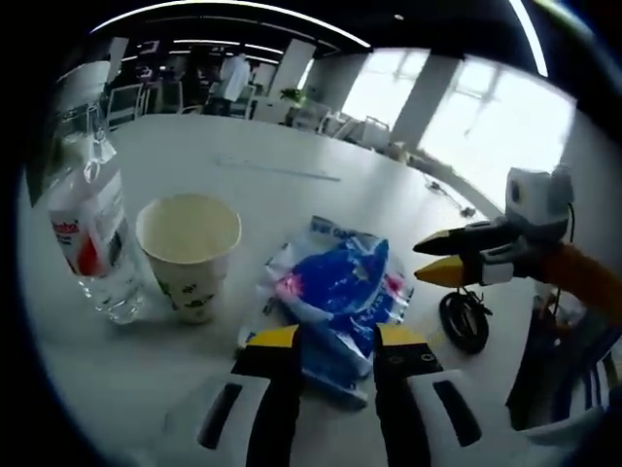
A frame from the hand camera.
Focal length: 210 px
Input: How much farther into the scene does the spot at pixel (x=447, y=132) lie than the spot at pixel (x=247, y=169)? Don't use digits.
Output: one hundred seventy-two centimetres
Input: From the camera, how far is the spot at pixel (x=230, y=330)? Don't use digits.
Output: fourteen centimetres
Input: What distance separates the spot at pixel (x=210, y=203) from the camera? Don't use digits.
Output: thirteen centimetres
Input: whats closer to the camera the spot at pixel (x=372, y=348) or the spot at pixel (x=314, y=358)
Output: the spot at pixel (x=314, y=358)
Input: How far does the camera sit from the spot at pixel (x=306, y=356)? Don't use digits.
Output: thirteen centimetres
